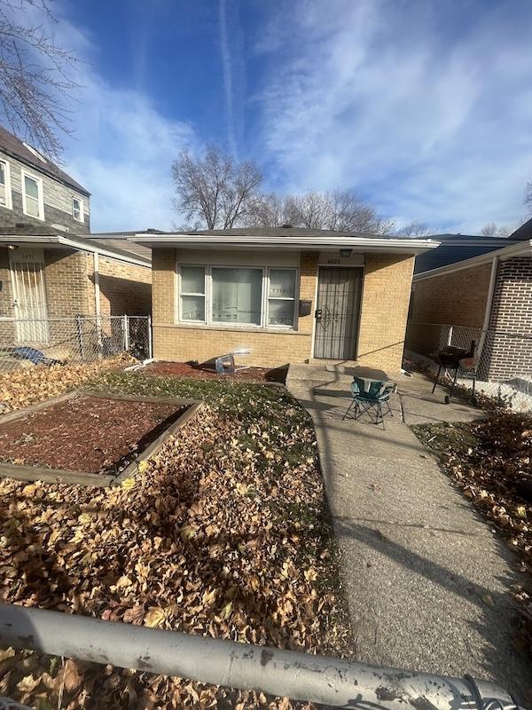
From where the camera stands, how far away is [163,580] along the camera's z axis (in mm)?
2123

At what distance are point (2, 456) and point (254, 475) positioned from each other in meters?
2.71

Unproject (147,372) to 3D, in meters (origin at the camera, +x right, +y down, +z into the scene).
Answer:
(-2.82, 0.41, 7.72)

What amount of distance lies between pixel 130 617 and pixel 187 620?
0.32 metres

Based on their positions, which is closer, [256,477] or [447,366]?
[256,477]

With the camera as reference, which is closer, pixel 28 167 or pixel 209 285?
pixel 209 285

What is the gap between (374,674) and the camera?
864 mm

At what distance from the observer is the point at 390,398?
637cm

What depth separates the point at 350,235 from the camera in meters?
8.11

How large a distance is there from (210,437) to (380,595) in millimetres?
2628

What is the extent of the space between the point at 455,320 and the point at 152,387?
8.72 metres

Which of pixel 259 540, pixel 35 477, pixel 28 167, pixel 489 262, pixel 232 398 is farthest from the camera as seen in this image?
pixel 28 167

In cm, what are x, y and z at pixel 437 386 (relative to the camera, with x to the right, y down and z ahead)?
(398, 73, 754)

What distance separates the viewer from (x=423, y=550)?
2539 mm

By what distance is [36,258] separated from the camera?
9.59 metres

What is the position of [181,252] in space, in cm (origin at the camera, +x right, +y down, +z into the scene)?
(-223, -270, 855)

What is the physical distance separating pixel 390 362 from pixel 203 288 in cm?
526

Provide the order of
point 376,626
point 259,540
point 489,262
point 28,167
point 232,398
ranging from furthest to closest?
point 28,167 > point 489,262 > point 232,398 > point 259,540 > point 376,626

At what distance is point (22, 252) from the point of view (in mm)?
9656

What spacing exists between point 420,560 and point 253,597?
51.0 inches

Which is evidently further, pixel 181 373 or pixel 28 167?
pixel 28 167

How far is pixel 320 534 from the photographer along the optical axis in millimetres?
2689

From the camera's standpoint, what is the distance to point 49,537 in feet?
7.80
